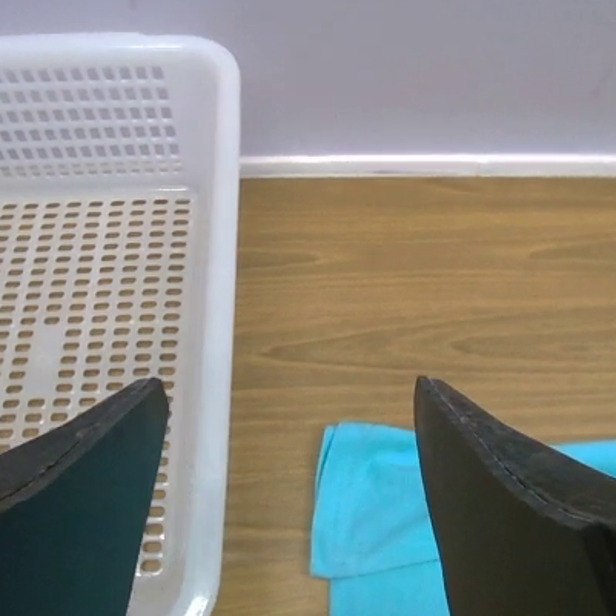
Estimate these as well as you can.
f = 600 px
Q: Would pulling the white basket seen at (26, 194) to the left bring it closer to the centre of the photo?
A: no
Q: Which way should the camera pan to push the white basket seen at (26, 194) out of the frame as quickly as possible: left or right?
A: right
